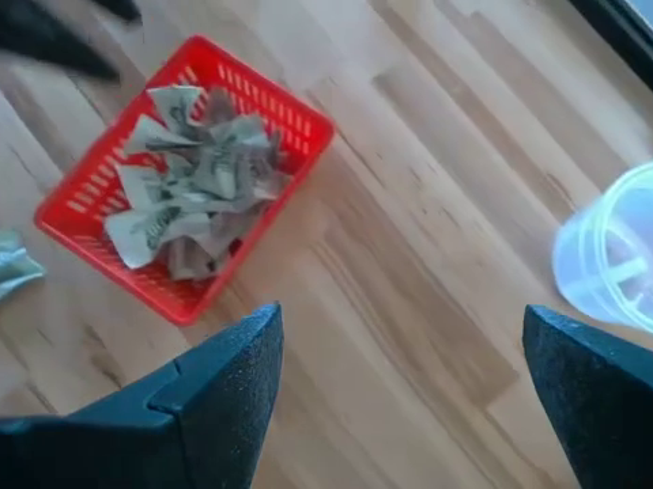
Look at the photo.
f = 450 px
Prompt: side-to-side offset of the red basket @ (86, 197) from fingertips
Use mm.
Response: Left: 189 mm.

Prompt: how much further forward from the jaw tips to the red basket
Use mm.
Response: About 173 mm.

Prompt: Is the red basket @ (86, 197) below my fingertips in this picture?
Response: No.

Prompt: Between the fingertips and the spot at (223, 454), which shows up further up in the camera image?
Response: The fingertips.

